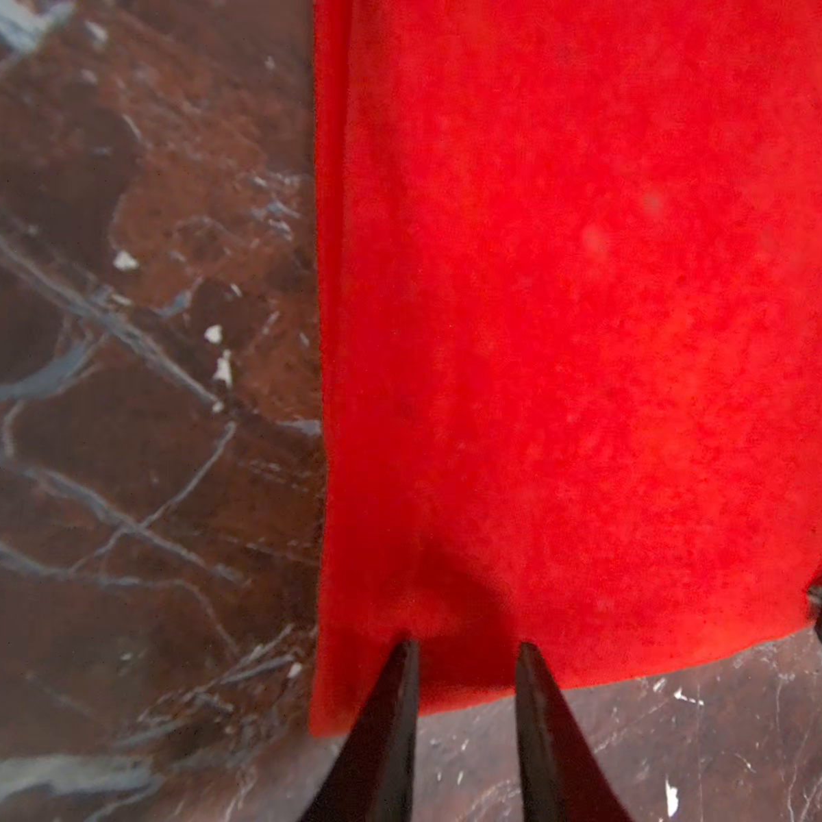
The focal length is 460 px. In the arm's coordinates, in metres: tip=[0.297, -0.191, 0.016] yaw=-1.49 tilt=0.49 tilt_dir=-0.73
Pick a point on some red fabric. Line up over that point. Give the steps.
Red fabric: at (706, 241)
Where the gripper would land: (455, 666)
Error right in the picture ≈ 0.058 m
Error up in the picture ≈ 0.084 m
Picture right, in the arm's axes = (cos(yaw), sin(yaw)) = (cos(-1.49), sin(-1.49)) = (0.081, -0.997)
Picture up, in the arm's axes = (-sin(yaw), cos(yaw)) = (0.997, 0.081)
Move = error right × picture right + error up × picture up = 0.058 × (0.081, -0.997) + 0.084 × (0.997, 0.081) = (0.088, -0.051) m
New position = tip + move = (0.297, -0.191) + (0.088, -0.051) = (0.385, -0.242) m
Length of the move = √(0.088² + (-0.051)²) = 0.102 m
Lined up before moving (within 0.02 m)? 0.102 ≥ 0.02, so no
